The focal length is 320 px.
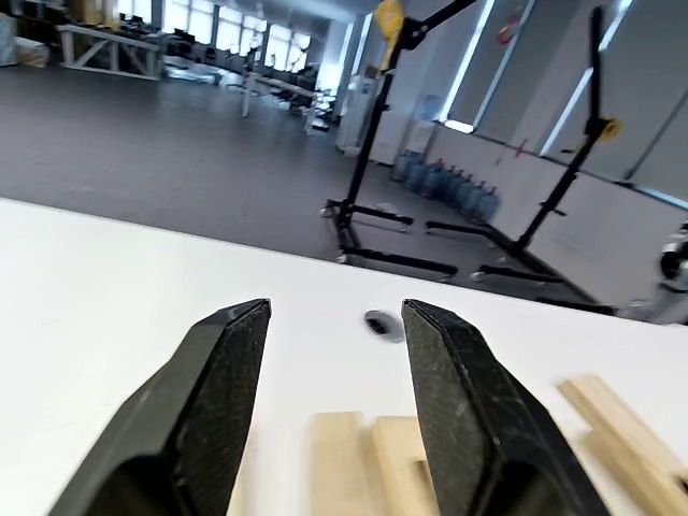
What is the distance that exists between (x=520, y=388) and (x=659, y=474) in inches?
11.55

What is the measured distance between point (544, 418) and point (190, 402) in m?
0.06

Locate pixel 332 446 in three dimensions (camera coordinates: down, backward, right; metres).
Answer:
(0.106, -0.209, -0.008)

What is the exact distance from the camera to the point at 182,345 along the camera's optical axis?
68 millimetres

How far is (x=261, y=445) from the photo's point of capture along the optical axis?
0.21 metres

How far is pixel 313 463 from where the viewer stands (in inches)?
7.74

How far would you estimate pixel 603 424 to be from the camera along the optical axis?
0.891ft

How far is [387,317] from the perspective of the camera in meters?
0.38

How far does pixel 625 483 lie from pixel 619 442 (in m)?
0.04

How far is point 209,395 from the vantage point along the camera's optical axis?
61mm

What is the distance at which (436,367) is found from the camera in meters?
0.07

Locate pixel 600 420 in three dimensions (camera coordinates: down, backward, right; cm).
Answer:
(11.8, -27.5, 21.6)

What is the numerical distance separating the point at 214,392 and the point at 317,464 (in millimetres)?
160

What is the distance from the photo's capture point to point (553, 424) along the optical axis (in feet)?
0.18

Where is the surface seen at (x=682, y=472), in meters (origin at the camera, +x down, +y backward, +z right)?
(0.147, -0.241, 0.259)

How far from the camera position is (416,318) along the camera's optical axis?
89 millimetres

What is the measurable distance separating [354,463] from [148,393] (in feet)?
0.58
